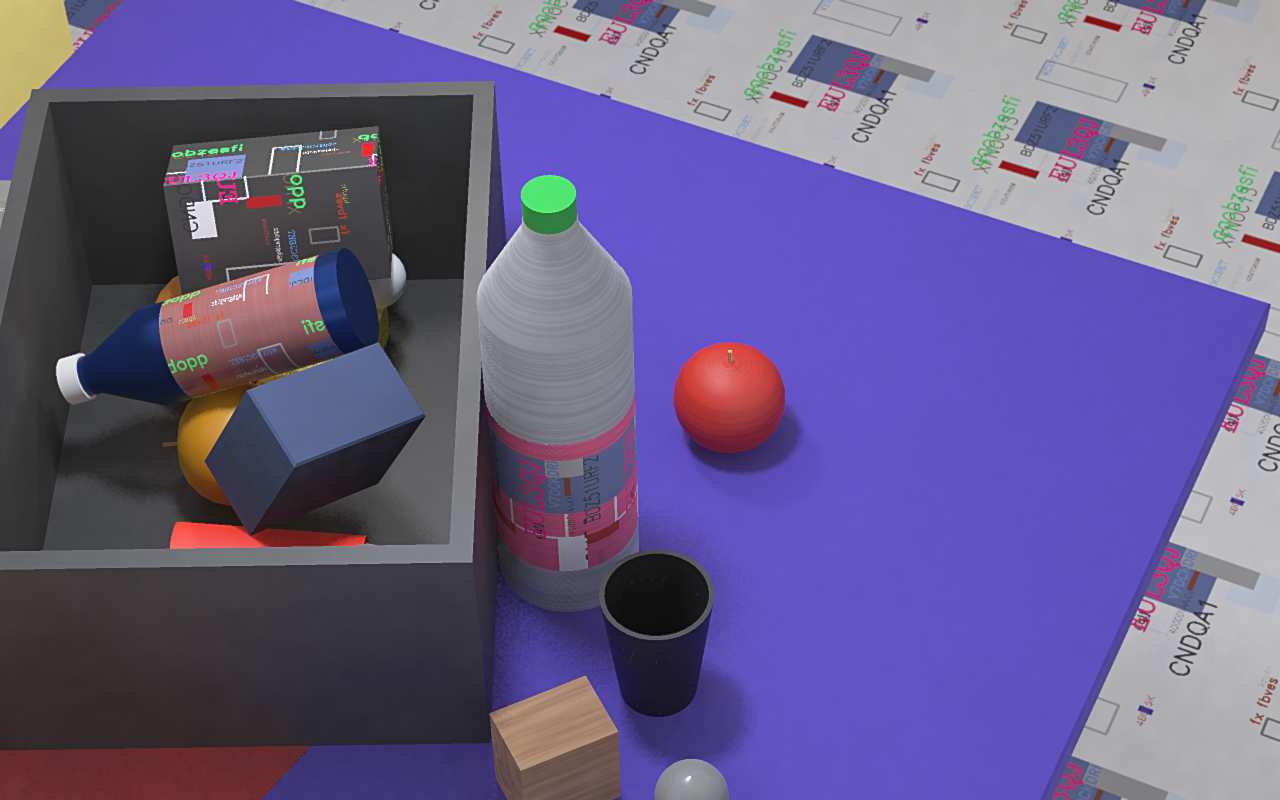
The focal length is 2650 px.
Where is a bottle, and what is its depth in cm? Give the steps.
Location: (559, 403)
Edge pixels: (485, 395), (634, 391)
Apparent size = √((634 − 485)² + (395 − 391)²) = 149 px
Real size ≈ 8.6 cm
Distance = focal length × real size ÷ apparent size = 2650 × 8.6 ÷ 149 = 153.0 cm
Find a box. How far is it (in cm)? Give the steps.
Location: (277, 204)
Edge pixels: (169, 222), (388, 201)
Apparent size = √((388 − 169)² + (222 − 201)²) = 220 px
Real size ≈ 13.8 cm
Distance = focal length × real size ÷ apparent size = 2650 × 13.8 ÷ 220 = 166.2 cm
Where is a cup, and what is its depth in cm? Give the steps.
Location: (657, 609)
Edge pixels: (646, 550), (682, 709)
Apparent size = √((682 − 646)² + (709 − 550)²) = 163 px
Real size ≈ 10.0 cm
Distance = focal length × real size ÷ apparent size = 2650 × 10.0 ÷ 163 = 162.6 cm
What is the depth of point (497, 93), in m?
1.966
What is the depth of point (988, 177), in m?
3.200
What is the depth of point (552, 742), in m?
1.492
